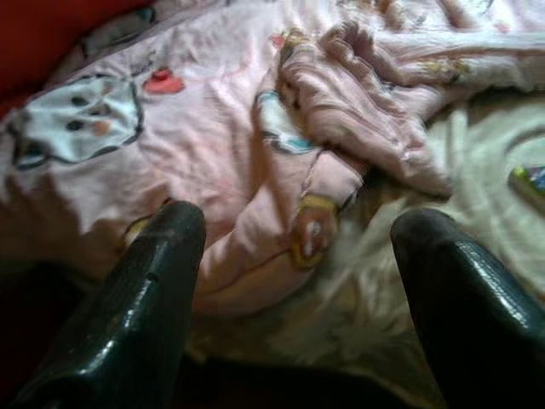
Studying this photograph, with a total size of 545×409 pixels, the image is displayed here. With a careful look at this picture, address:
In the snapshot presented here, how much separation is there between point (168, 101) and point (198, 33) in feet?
0.629

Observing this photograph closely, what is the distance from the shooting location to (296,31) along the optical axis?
2.326 feet

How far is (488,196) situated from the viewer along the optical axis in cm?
42.3

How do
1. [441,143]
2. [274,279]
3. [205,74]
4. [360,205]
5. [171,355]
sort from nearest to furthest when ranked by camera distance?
[171,355], [274,279], [360,205], [441,143], [205,74]

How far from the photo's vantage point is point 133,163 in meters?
0.426

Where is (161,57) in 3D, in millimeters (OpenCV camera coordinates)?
(-191, -246, 577)

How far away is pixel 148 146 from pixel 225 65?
9.34 inches

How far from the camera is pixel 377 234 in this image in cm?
37.4

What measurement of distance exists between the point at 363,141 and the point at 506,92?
386 mm

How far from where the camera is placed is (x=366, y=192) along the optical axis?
40.6 cm

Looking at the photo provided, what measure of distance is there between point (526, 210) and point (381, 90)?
0.773ft

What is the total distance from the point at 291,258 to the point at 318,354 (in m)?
0.173

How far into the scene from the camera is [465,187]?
1.387ft

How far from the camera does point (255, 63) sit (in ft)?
1.976

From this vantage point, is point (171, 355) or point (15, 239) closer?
point (171, 355)

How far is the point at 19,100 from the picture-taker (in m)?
0.552

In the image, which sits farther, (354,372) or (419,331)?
(354,372)

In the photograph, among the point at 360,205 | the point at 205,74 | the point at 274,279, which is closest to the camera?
the point at 274,279

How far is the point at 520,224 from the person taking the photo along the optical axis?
0.390 m

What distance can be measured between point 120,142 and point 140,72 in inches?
6.57

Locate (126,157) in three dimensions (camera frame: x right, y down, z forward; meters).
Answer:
(-0.187, -0.058, 0.432)

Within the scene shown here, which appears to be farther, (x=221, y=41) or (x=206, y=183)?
(x=221, y=41)

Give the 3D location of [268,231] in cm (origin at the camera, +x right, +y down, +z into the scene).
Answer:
(-0.6, 2.6, 32.4)
